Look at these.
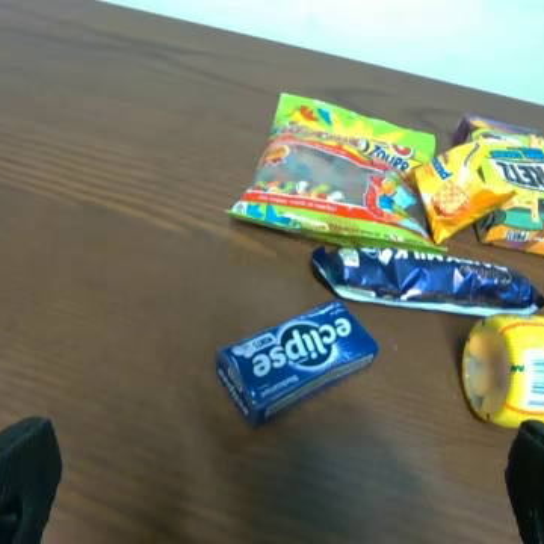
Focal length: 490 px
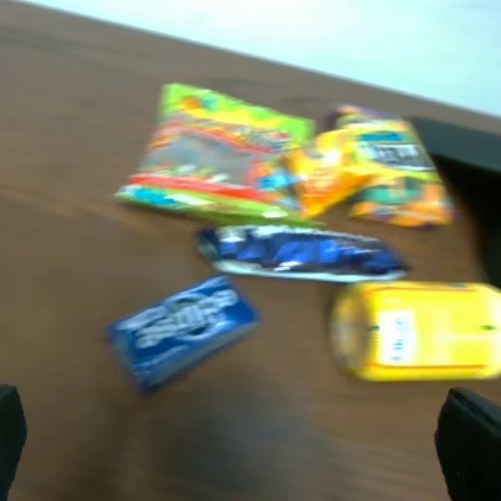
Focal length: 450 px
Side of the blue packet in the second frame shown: left.
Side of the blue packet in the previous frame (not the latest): right.
